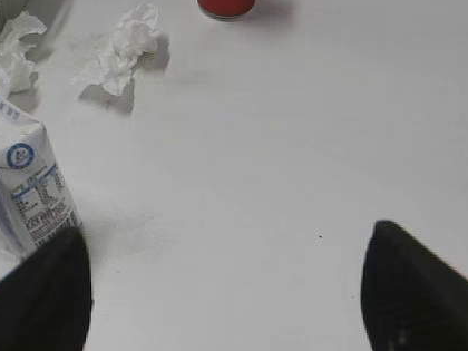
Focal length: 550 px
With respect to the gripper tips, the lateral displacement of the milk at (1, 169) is 10.1 cm to the left.
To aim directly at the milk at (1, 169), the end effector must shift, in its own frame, down.
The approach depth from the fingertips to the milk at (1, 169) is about 12.5 cm.
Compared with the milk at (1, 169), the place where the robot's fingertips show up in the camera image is lower.
